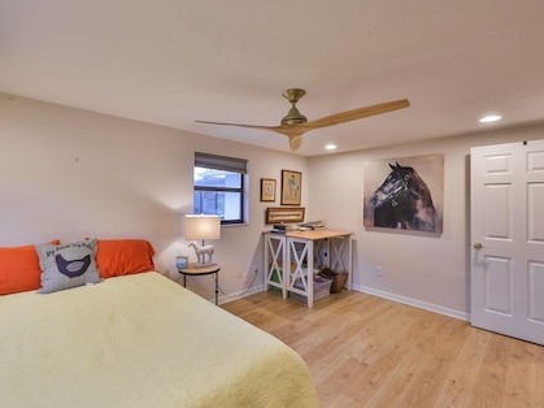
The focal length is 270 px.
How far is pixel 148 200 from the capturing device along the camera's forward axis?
288 centimetres

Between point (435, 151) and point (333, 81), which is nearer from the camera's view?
point (333, 81)

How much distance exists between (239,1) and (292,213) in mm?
3719

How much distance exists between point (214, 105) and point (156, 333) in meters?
1.78

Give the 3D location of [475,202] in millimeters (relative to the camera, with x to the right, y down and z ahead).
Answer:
(2200, -31, 3246)

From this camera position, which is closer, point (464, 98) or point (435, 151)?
point (464, 98)

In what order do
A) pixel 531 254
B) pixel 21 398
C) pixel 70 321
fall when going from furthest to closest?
1. pixel 531 254
2. pixel 70 321
3. pixel 21 398

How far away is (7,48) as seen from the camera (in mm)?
1355

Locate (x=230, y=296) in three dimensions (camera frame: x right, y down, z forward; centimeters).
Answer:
(-61, 126, 370)

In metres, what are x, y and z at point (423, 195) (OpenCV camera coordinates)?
(1.92, -0.12, 3.74)

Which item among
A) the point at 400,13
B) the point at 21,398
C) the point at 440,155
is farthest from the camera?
the point at 440,155

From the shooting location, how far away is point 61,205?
228 cm

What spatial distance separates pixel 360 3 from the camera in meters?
1.14

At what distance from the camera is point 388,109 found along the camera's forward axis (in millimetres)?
1636

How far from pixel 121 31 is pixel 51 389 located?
1.58 meters

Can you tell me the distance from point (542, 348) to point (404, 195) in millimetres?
1942

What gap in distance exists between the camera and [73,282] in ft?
6.53

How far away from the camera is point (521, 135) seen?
10.4ft

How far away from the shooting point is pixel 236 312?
3318mm

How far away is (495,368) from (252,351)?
2.38 metres

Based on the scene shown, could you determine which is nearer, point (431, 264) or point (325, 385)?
point (325, 385)

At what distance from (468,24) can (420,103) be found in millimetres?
1069

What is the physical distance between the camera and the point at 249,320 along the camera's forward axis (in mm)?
3144
